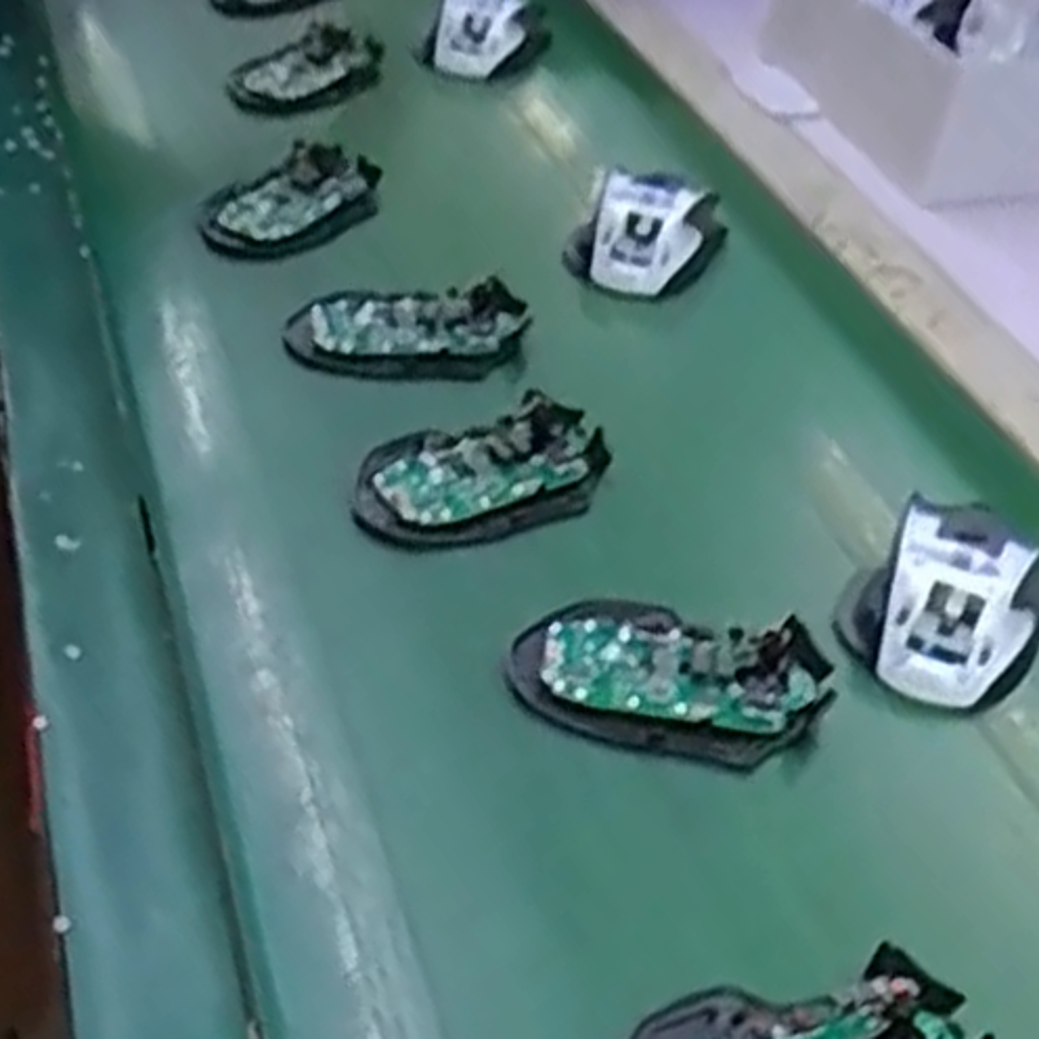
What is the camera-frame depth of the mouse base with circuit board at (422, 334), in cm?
72.5
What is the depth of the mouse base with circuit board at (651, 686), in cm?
55.8
